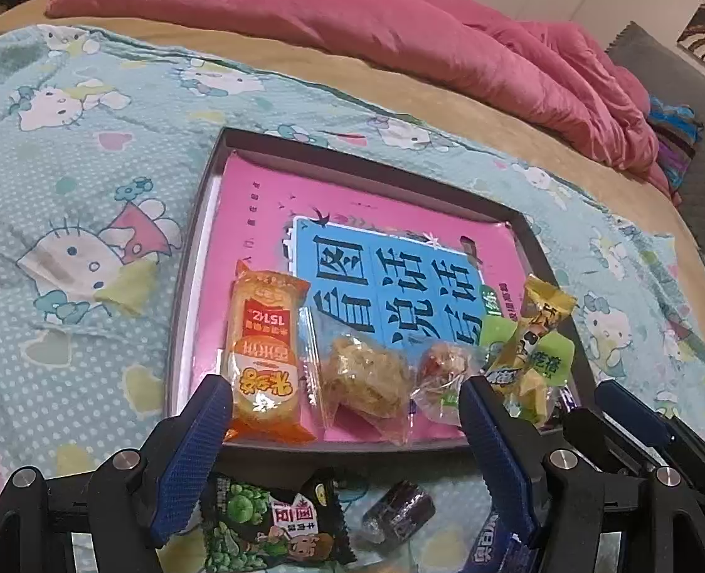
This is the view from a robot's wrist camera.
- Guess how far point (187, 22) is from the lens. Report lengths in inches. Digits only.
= 16.2
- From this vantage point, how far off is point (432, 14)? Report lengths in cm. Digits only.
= 58.0
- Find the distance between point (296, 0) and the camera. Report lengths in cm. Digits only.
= 46.4
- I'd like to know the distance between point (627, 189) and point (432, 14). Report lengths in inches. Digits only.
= 27.5
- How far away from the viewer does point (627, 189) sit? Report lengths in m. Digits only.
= 0.839
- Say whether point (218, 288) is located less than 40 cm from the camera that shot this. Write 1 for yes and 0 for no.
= 1
